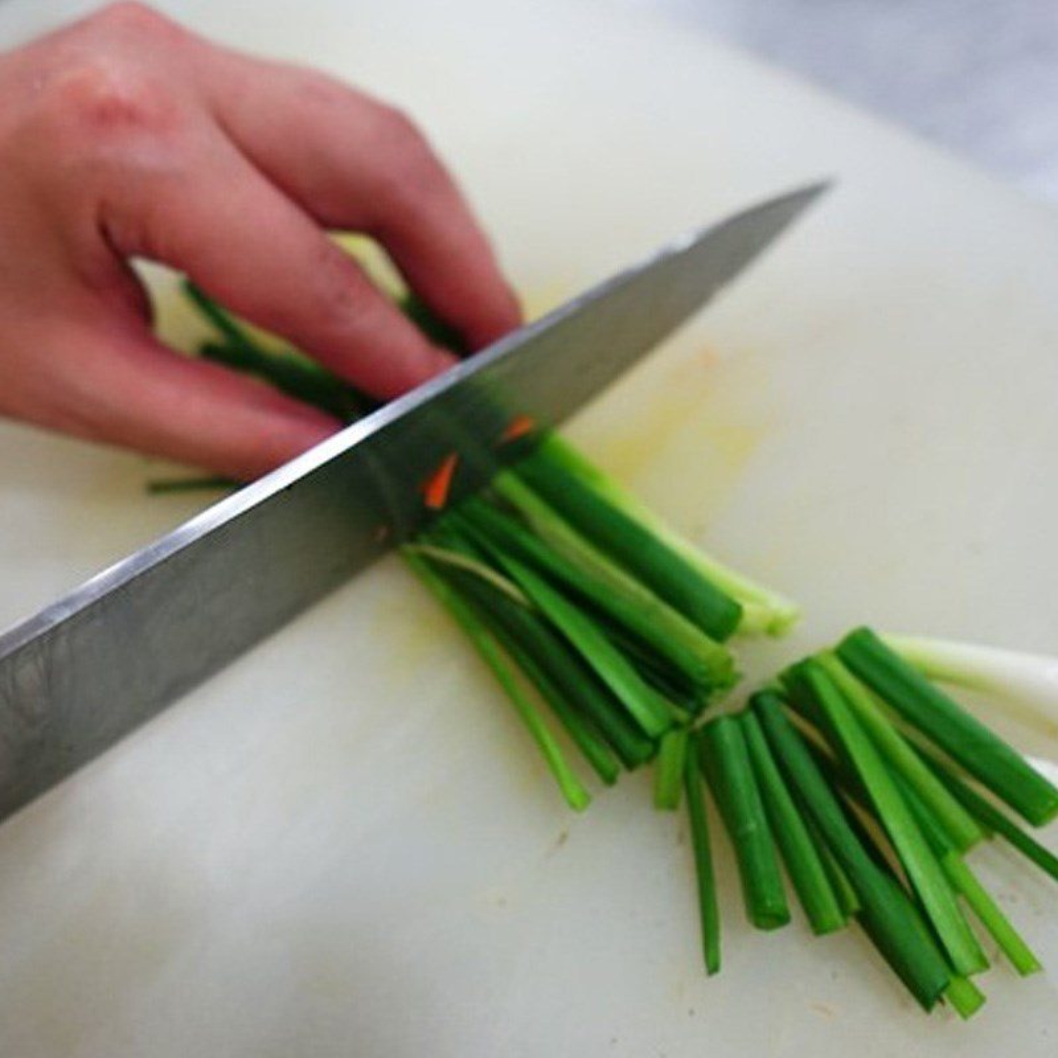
Question: How far does the sliced green onion @ <857, 862> sit from the green onion @ <897, 823>?
Answer: about 0.8 cm

Question: what depth is the sliced green onion @ <857, 862> at
Answer: about 24.5 cm

Question: If you measured straight from point <570, 791> to point <192, 876> with a ruler, what would you get?
Answer: about 5.7 cm

